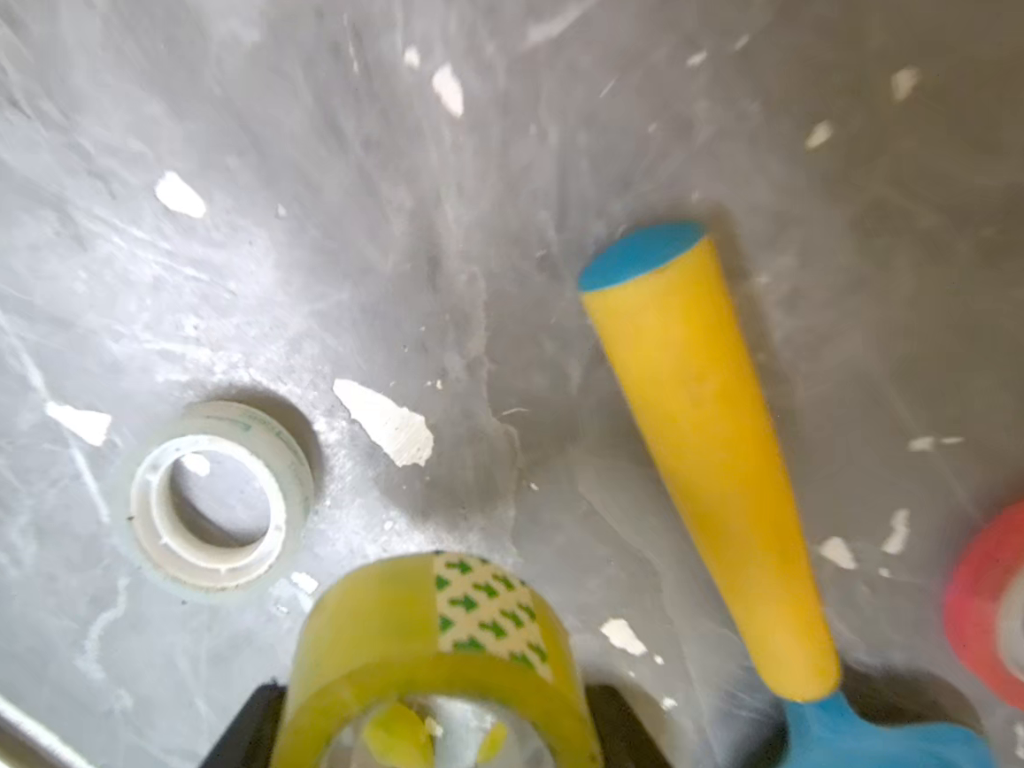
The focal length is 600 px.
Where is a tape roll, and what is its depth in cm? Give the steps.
Pixel: (428, 633)
Endpoints: (280, 728), (594, 728)
Size in the image = 594 - 280 = 314 px
Real size ~ 3.5 cm
Distance = focal length * real size / size in the image = 600 * 3.5 / 314 = 6.7 cm
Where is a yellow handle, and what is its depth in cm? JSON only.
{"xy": [658, 304], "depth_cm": 10.6}
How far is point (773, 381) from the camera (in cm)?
13.3
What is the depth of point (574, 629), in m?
0.148
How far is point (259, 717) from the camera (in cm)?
8.1
